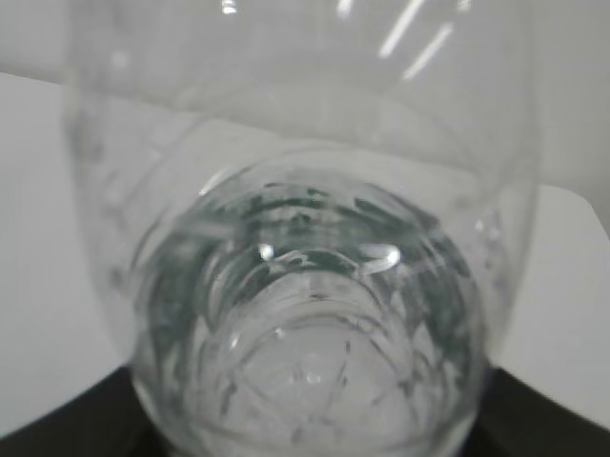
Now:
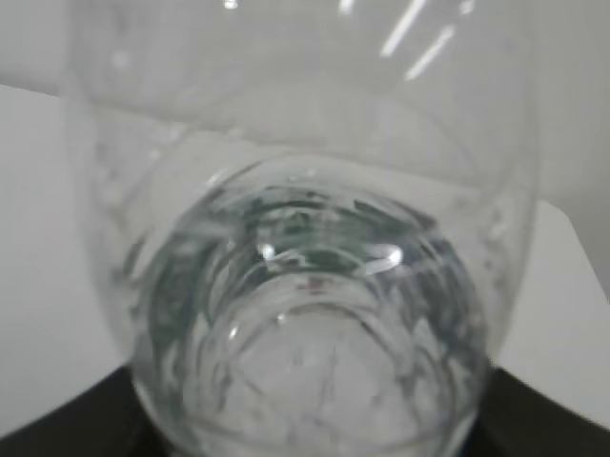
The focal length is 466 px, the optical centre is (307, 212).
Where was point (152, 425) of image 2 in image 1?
on the gripper
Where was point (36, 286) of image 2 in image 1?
[28, 280]
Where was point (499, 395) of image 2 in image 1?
on the gripper
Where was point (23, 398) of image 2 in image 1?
[12, 400]
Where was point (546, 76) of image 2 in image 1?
[566, 55]
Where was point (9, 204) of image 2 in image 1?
[1, 195]
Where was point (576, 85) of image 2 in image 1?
[598, 63]
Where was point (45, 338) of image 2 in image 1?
[36, 335]
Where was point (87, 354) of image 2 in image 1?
[81, 352]
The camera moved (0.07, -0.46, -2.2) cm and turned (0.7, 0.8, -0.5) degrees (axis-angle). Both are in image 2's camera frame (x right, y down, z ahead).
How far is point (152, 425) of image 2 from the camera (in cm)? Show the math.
Same point in image 1: it moves with the camera, so can't triangulate
Depth ~ 7.1 cm
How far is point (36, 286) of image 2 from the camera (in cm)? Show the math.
Same point in image 1: (28, 280)
Lens distortion: small
Without the rotation = (28, 280) rotated by (-0.7, -0.8, 0.5) degrees = (18, 284)
Shift in x = 18 - 36 = -18 px
Pixels from centre = 18 - 307 = -289 px
Depth = (focal length * move right - pixels from centre * move ahead) / shift = (466 * 0.07 - (-289) * (-2.2)) / (-18) = (32.62 - 635.8) / (-18) = -603.18 / (-18) = 33.5 cm
